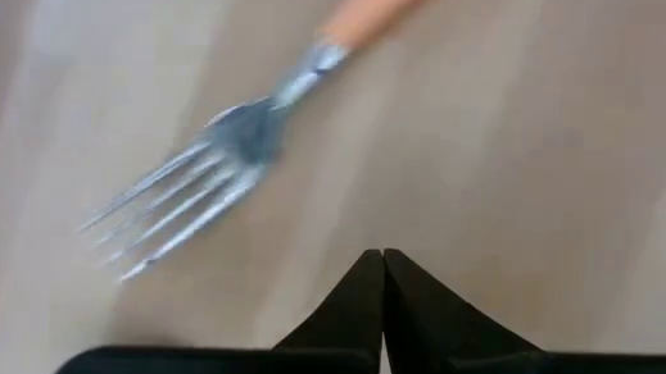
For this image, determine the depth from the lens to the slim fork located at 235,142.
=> 13.7 centimeters
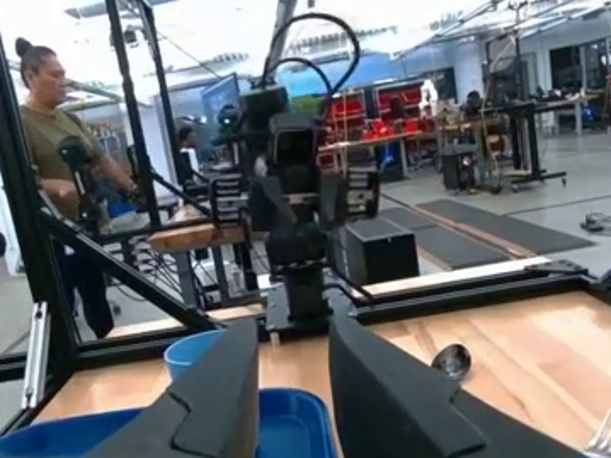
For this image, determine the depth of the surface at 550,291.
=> 76.5 centimeters
